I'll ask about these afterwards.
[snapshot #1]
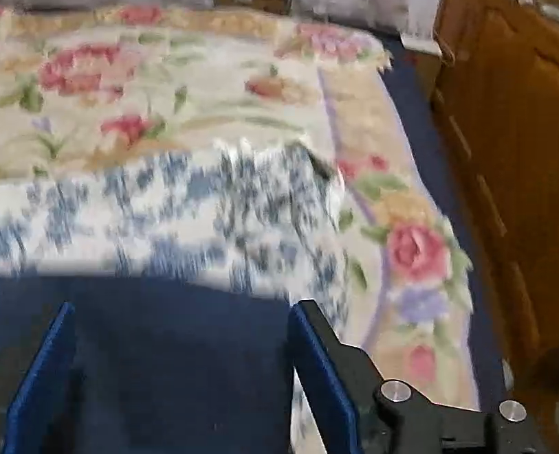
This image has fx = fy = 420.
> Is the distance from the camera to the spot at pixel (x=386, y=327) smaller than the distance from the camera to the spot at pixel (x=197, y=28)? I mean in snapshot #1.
Yes.
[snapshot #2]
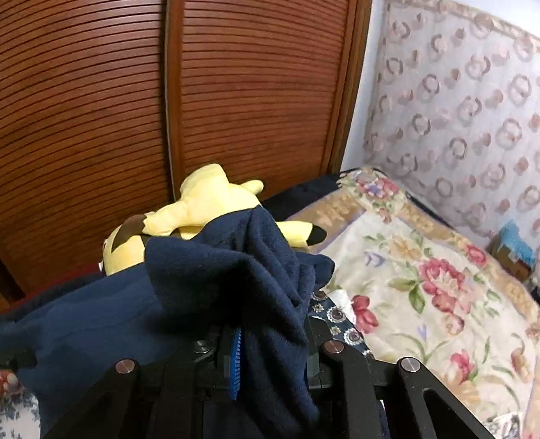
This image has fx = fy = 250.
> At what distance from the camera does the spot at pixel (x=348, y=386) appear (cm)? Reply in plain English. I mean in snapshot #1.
Looks like 8.9 cm.
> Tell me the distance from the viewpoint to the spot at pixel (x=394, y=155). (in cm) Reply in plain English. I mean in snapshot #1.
It's 84.0 cm away.
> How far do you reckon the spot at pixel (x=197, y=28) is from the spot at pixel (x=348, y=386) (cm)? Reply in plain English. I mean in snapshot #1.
Just about 119.0 cm.
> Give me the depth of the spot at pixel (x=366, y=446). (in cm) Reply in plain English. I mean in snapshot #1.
The spot at pixel (x=366, y=446) sits about 7.5 cm away.
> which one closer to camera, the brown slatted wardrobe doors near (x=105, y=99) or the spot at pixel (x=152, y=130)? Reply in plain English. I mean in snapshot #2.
Going with the brown slatted wardrobe doors near (x=105, y=99).
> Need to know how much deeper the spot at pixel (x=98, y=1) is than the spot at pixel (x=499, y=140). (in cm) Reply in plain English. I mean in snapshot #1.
38.8 cm more distance.
